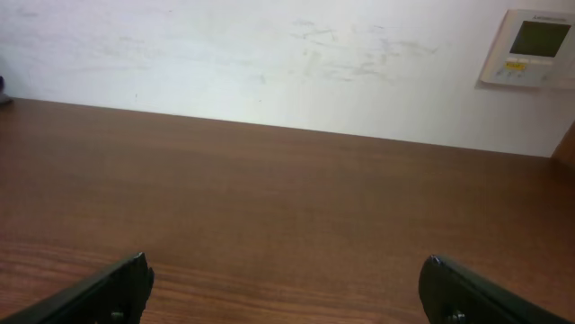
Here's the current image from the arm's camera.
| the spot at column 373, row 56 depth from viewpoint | 55.3 cm. |
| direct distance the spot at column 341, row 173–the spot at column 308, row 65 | 22.8 cm. |
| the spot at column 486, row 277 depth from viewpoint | 32.0 cm. |
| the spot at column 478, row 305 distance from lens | 6.8 cm. |
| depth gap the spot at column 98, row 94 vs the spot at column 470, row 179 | 11.3 cm. |
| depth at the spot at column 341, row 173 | 48.7 cm. |
